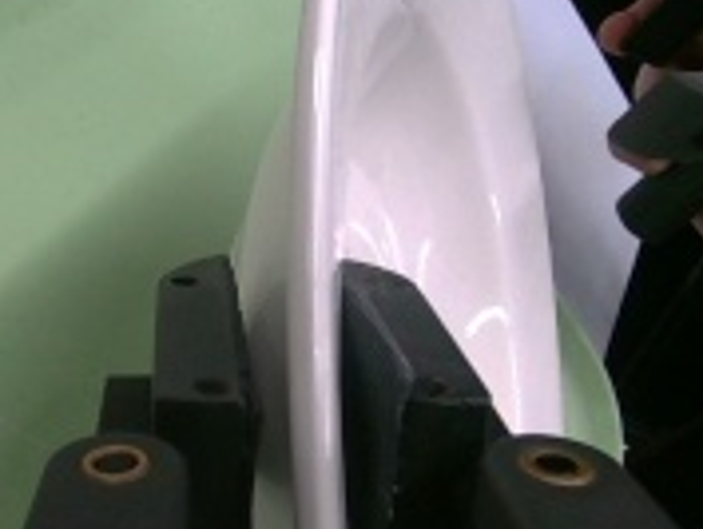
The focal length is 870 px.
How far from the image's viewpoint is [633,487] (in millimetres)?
74

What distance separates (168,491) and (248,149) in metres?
0.190

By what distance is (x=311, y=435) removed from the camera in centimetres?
7.9

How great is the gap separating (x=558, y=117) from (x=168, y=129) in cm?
24.8

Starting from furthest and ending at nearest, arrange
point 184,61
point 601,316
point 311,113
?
point 601,316 → point 184,61 → point 311,113

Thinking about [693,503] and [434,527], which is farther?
[693,503]

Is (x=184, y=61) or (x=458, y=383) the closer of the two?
(x=458, y=383)

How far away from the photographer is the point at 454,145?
206mm

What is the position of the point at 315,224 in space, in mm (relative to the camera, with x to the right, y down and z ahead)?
(-4, -4, 84)

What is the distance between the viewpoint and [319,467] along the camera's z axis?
7.9 centimetres

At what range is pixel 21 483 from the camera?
16.3cm

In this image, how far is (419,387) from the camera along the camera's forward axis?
81mm

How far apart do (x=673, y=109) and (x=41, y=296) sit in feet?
0.507

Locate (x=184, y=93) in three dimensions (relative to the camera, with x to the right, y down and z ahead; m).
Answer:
(-0.046, -0.047, 0.234)

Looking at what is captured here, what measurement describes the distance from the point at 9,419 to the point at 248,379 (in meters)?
0.100

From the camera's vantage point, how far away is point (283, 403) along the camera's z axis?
8.6 centimetres

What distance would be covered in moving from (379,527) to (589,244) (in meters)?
0.347

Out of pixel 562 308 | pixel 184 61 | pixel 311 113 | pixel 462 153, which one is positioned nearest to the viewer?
pixel 311 113

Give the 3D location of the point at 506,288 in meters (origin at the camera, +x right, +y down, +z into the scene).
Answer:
(0.036, 0.006, 0.217)

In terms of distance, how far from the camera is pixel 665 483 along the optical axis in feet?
1.475

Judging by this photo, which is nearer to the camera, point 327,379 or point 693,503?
point 327,379

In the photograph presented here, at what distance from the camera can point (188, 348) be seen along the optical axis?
3.42 inches

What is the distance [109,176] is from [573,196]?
26.4 cm
